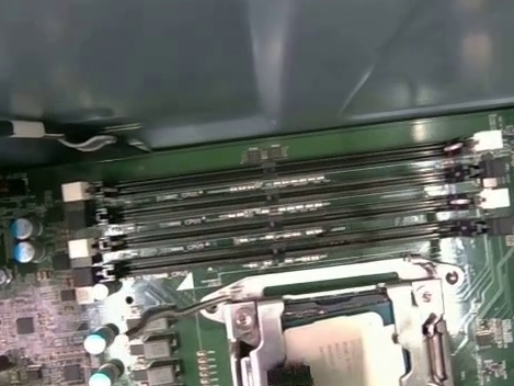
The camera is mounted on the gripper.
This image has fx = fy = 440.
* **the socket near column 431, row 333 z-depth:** 16.0 centimetres
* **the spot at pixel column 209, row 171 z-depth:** 17.0 centimetres
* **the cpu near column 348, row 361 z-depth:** 15.8 centimetres
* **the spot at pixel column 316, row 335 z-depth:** 15.9 centimetres
